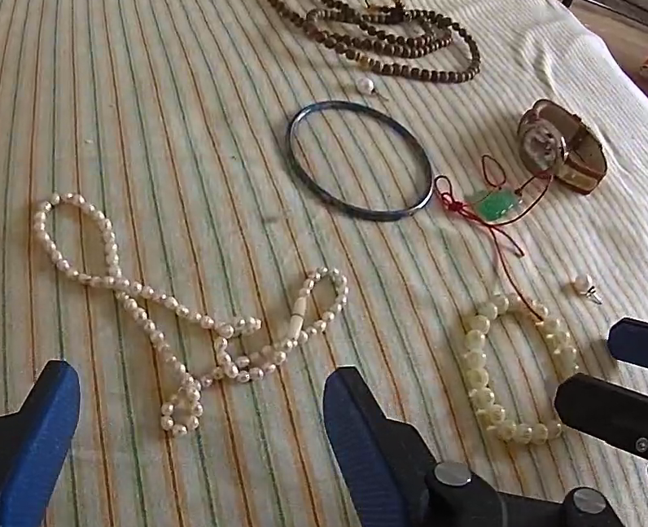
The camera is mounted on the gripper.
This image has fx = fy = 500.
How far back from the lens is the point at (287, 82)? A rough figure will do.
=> 238 mm
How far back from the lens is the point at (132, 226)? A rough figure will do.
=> 168 mm
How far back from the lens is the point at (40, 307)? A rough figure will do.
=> 141 mm
